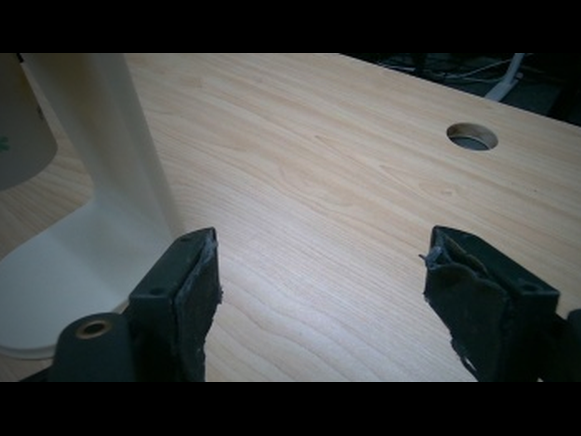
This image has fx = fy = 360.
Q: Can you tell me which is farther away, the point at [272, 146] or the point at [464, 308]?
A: the point at [272, 146]
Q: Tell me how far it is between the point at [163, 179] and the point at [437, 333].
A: 19 centimetres
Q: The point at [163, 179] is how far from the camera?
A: 21 centimetres
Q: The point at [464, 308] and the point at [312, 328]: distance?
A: 15 centimetres
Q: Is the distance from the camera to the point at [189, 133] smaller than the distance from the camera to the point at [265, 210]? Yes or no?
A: no
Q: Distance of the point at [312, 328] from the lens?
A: 22 centimetres
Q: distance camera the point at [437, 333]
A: 22 centimetres
